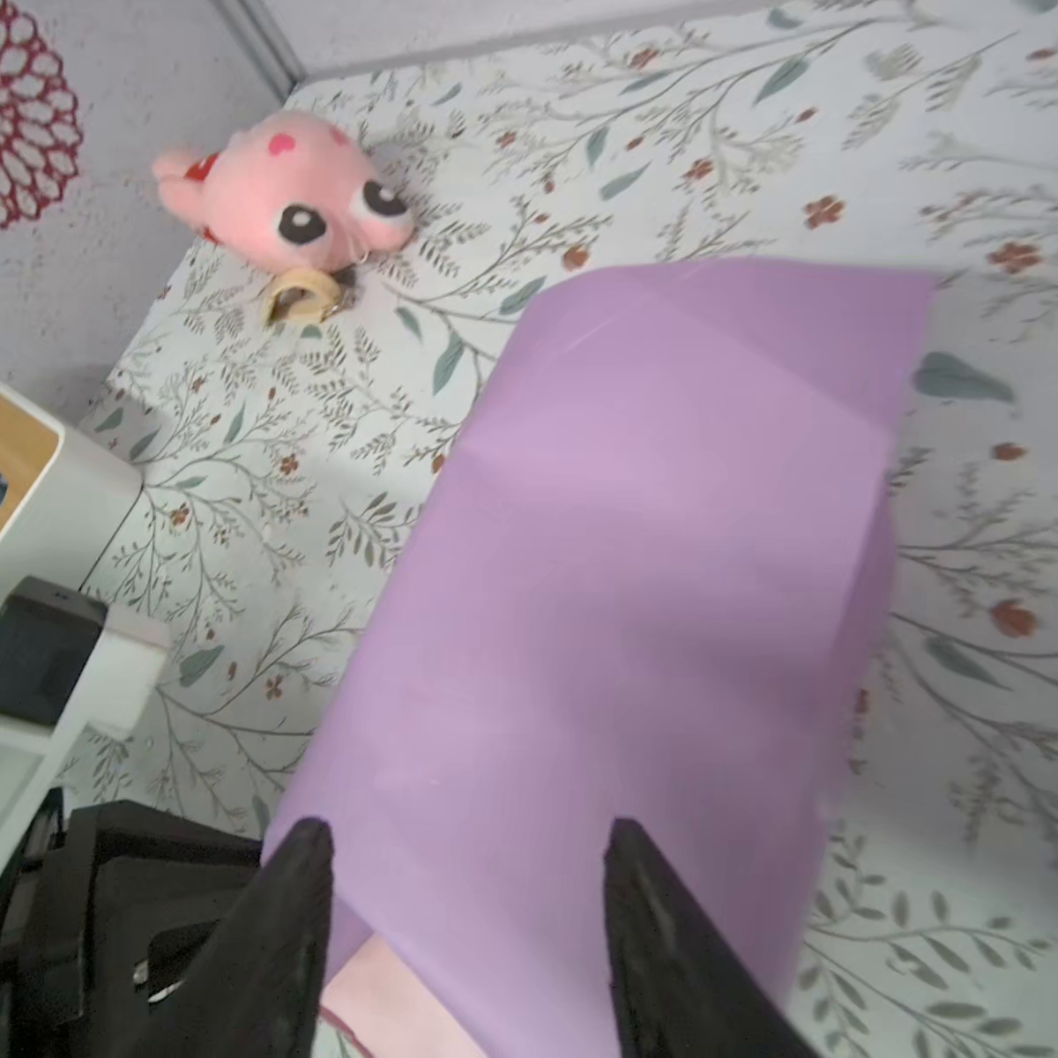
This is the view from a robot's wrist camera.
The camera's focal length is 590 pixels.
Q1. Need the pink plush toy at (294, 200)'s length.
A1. Around 118mm, longest side.

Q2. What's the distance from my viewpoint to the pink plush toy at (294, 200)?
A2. It's roughly 352mm from the lens.

